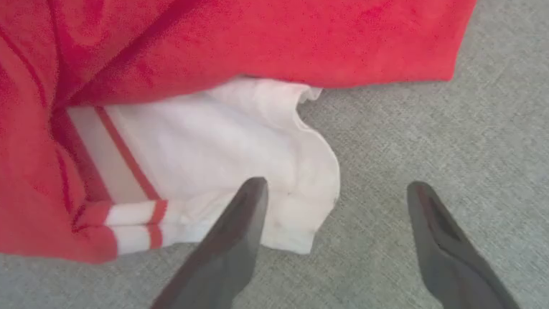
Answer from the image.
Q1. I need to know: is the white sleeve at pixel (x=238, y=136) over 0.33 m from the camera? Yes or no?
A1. No.

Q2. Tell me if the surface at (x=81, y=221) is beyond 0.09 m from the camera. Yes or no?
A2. Yes.

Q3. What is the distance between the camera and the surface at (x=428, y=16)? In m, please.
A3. 0.135 m.

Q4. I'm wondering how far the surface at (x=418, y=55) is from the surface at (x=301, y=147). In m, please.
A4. 0.060 m.

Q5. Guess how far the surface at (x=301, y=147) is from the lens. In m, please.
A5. 0.131 m.

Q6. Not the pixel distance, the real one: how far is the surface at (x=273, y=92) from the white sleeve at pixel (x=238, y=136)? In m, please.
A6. 0.021 m.

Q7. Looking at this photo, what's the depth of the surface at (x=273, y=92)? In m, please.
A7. 0.132 m.

